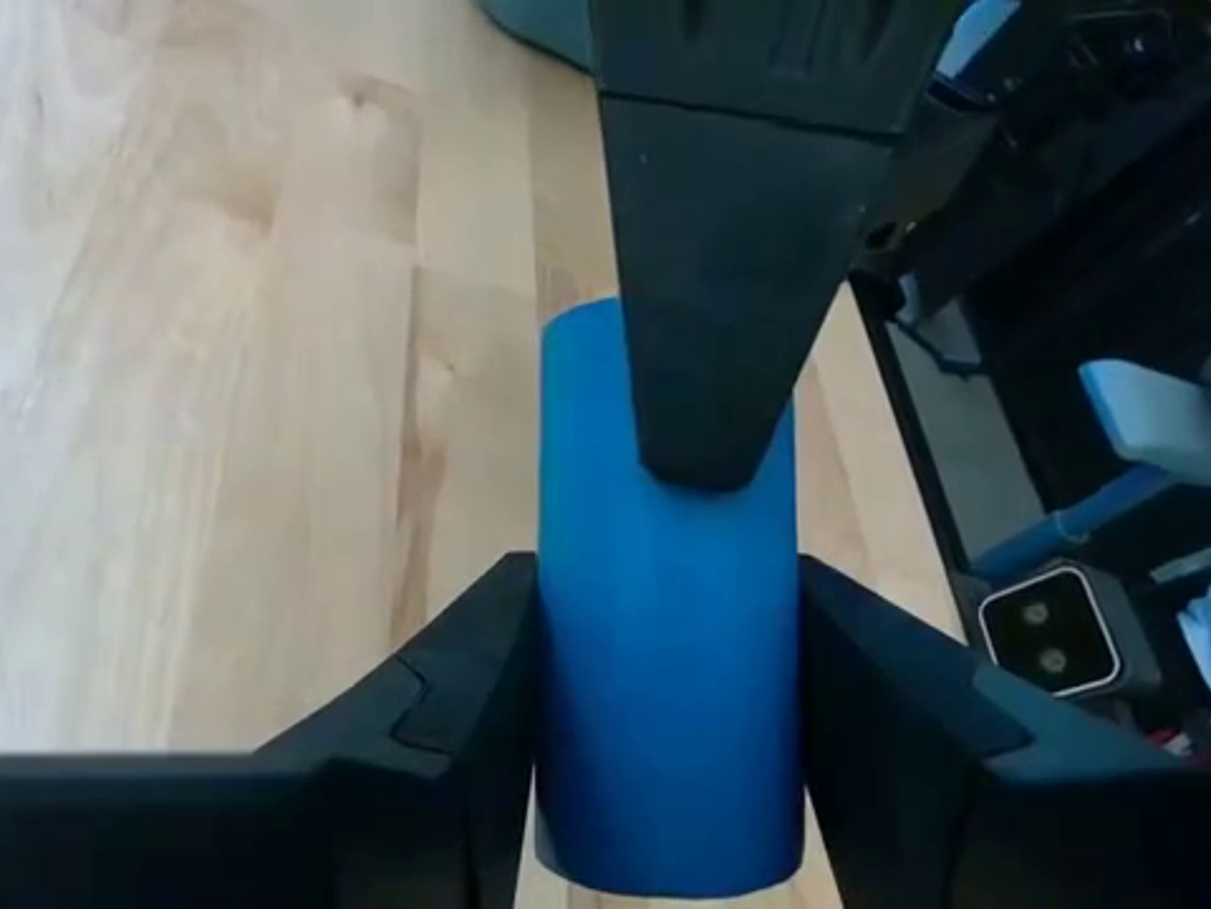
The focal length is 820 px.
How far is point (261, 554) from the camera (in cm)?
20.4
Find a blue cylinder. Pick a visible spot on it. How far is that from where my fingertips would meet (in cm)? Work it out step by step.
Where the fingertips would meet: pixel (657, 606), depth ≈ 11.0 cm
Blue cylinder: pixel (667, 761), depth ≈ 8.1 cm
Forward = object depth - fingertip depth = 8.1 - 11.0 = -2.9 cm
Right of the fingertips ≈ -0.2 cm
Down from the fingertips ≈ 1.1 cm
Distance = √(forward² + right² + down²) = √((-2.9)² + (-0.2)² + 1.1²) = 3.1 cm
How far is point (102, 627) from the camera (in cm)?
17.9
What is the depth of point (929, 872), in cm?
6.6
